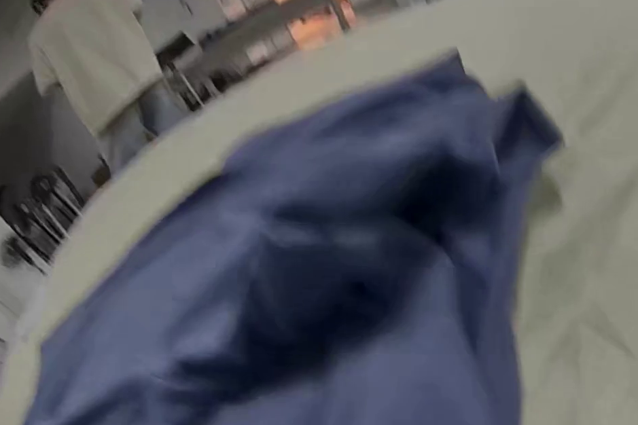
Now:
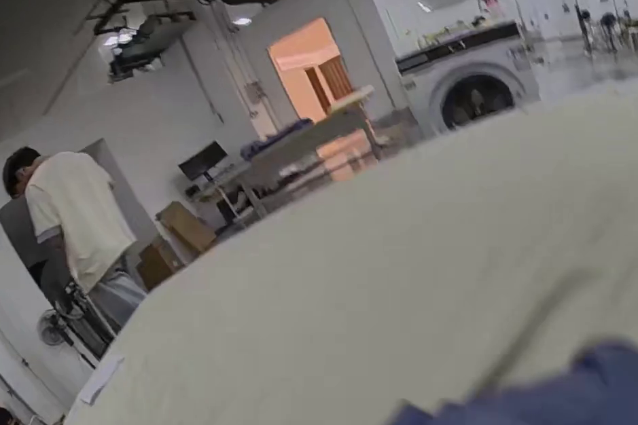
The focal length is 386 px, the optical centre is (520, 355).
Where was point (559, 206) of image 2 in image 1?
[531, 79]
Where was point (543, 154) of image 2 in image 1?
[522, 20]
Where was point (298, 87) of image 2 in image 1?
out of view
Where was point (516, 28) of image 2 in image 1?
out of view
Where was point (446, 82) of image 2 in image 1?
out of view
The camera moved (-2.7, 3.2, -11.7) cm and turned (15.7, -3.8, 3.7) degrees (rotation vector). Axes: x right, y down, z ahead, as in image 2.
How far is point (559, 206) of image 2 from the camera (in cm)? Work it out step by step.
In image 1: (531, 79)
Lens distortion: too large to triangulate
Depth by eye ≈ 38.5 cm
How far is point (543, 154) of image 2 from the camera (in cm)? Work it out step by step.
In image 1: (522, 20)
Lens distortion: too large to triangulate
Depth by eye ≈ 51.2 cm
